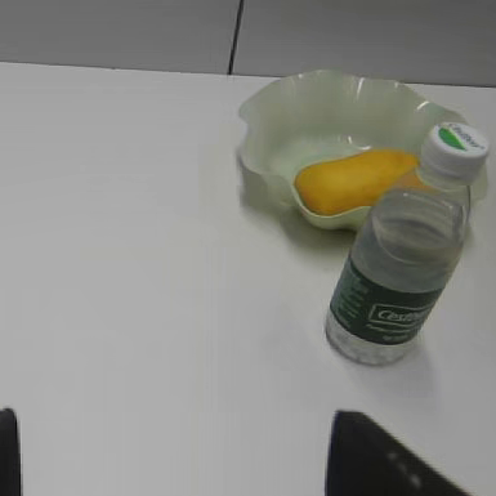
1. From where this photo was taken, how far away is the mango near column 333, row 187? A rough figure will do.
51 cm
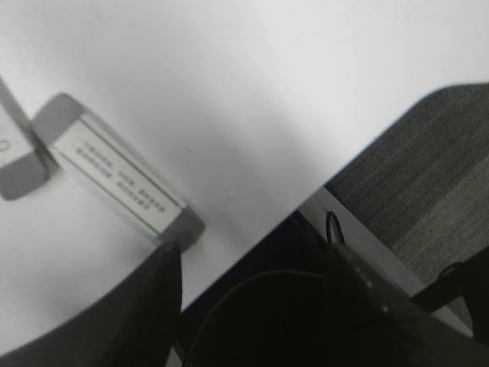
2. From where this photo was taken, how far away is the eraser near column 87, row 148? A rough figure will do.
13 cm
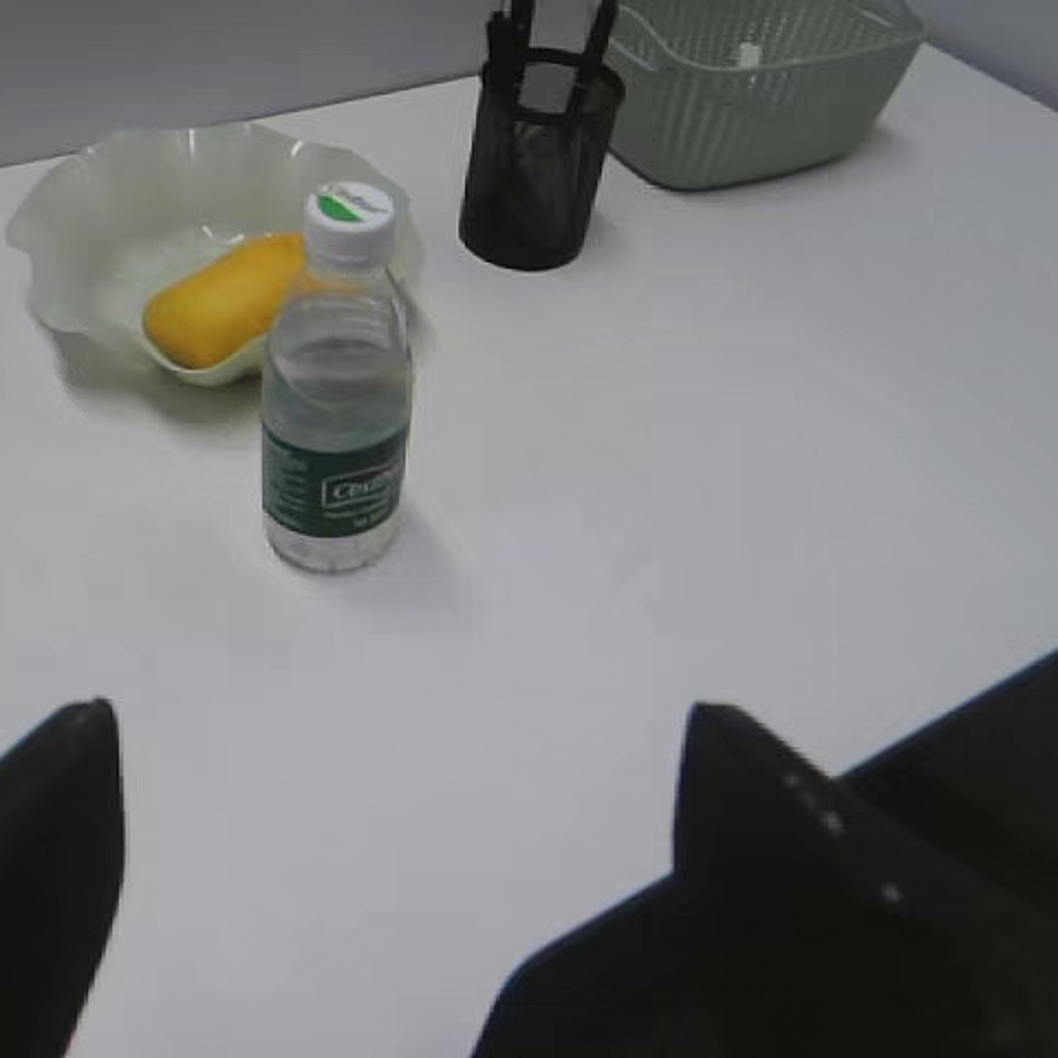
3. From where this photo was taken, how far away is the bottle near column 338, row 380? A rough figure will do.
40 cm
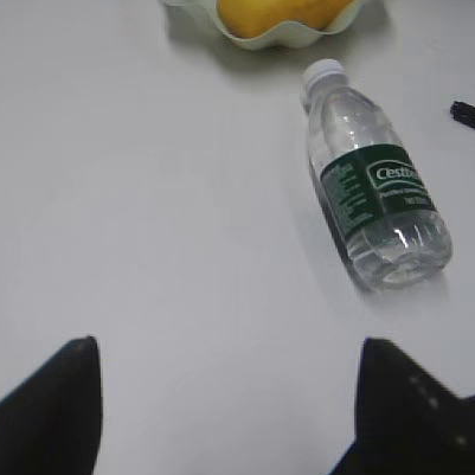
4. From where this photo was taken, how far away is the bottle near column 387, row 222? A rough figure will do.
34 cm
